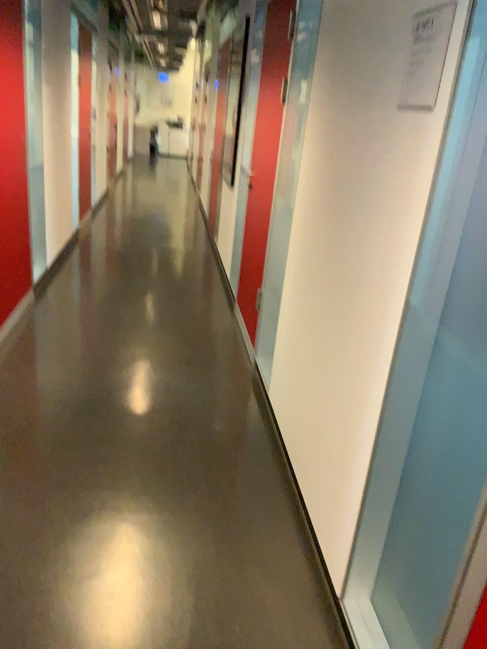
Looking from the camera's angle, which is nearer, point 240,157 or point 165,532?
point 165,532

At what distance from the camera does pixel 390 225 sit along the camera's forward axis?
140cm

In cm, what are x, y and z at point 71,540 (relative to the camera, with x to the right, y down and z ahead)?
(-59, 77, 186)

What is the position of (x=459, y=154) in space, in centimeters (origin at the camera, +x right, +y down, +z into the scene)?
(47, -35, 117)

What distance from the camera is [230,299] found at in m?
4.22

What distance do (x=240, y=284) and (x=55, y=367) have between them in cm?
139

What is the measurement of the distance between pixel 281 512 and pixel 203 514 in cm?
31

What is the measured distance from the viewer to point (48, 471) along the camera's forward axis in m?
2.19

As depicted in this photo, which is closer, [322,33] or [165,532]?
[165,532]

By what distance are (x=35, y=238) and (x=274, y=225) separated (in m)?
1.85

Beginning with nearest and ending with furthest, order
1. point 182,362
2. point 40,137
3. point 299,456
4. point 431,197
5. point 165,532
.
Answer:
point 431,197, point 165,532, point 299,456, point 182,362, point 40,137

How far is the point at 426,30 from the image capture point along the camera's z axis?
49.6 inches

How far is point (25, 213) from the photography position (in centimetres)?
344

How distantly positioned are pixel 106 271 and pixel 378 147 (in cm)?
364

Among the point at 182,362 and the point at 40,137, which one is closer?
the point at 182,362

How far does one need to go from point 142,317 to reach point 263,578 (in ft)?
7.87

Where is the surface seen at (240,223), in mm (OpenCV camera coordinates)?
(-12, -688, 3938)

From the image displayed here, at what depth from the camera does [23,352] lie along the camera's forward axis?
314 centimetres

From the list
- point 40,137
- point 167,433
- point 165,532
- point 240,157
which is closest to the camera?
point 165,532

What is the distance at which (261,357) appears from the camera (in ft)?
9.73

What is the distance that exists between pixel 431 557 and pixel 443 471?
22 centimetres

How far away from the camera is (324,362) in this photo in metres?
1.89

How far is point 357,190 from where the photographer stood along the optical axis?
1664mm
